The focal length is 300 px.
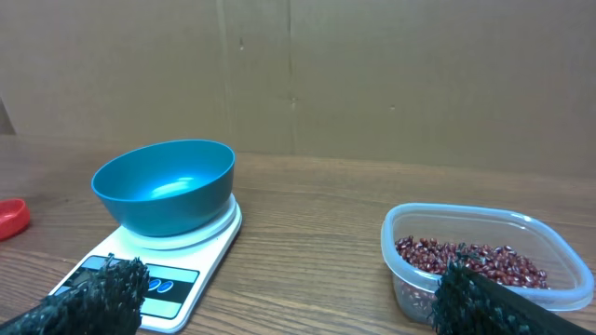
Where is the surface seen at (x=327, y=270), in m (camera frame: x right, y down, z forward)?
(0.037, 0.121, 0.348)

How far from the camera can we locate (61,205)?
49.5 cm

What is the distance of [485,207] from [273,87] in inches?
16.64

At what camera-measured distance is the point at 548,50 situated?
467 millimetres

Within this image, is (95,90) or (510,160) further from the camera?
(95,90)

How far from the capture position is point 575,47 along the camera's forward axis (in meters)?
0.46

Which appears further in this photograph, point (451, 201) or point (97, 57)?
point (97, 57)

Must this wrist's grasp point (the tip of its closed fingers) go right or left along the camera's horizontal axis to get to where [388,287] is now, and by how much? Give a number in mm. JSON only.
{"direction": "right", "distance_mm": 100}

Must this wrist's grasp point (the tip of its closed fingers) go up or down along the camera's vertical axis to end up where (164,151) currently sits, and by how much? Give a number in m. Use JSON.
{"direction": "up", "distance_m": 0.056}

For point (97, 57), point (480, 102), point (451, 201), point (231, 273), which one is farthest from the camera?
point (97, 57)

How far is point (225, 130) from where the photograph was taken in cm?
66.8

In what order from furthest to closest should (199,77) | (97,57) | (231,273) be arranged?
(97,57)
(199,77)
(231,273)

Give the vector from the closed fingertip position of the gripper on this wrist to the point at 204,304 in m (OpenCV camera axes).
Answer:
(-0.093, 0.108, 0.214)

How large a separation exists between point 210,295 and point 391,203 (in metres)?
0.29

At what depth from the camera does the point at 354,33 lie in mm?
525

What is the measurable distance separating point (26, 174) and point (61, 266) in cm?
36.8

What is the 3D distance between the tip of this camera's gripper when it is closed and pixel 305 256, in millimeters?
286

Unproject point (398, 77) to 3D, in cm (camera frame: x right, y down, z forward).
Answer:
(18.2, -15.7, 53.7)

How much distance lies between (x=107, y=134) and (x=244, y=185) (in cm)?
45.8

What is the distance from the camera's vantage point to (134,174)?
416 mm

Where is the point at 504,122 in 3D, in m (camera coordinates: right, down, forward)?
(0.364, -0.076, 0.524)

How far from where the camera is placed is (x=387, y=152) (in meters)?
0.60

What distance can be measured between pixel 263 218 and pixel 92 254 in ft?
0.70

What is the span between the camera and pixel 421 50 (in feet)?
1.68

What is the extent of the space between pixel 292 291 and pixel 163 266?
0.14 meters

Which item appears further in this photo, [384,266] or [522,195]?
[522,195]

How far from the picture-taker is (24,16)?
674 millimetres
